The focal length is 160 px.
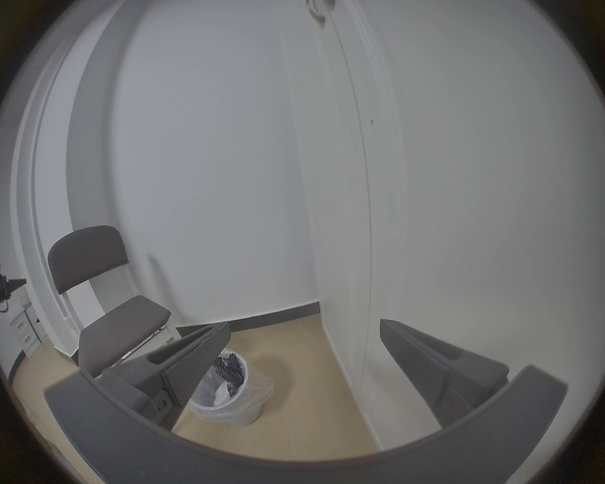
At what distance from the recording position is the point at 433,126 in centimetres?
8.4

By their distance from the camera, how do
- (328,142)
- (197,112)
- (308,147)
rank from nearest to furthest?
1. (328,142)
2. (308,147)
3. (197,112)

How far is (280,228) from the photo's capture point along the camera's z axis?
79.2 cm

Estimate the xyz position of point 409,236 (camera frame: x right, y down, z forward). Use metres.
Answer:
(0.104, -0.007, 0.143)

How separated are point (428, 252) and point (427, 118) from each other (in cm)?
11.1

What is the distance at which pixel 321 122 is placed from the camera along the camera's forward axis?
27.1 centimetres

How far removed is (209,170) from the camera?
0.652 meters

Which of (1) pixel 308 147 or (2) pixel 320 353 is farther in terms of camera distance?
(2) pixel 320 353

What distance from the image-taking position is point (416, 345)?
0.057 m

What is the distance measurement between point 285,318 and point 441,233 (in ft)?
3.174

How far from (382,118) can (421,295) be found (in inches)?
7.17

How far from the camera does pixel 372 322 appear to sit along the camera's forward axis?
0.245 metres

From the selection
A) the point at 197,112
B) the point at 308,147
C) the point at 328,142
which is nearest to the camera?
the point at 328,142

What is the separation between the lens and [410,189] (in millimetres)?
129

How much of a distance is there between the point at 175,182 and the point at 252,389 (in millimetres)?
895

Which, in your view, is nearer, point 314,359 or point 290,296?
point 314,359

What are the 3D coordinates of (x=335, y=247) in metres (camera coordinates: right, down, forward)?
(0.073, 0.011, 0.360)

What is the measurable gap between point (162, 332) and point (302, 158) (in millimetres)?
730

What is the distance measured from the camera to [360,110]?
15.7 cm

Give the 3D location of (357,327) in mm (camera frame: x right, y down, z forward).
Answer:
(114, 176, 310)

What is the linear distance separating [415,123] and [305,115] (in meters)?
0.345

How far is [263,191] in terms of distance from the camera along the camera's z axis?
2.393 feet
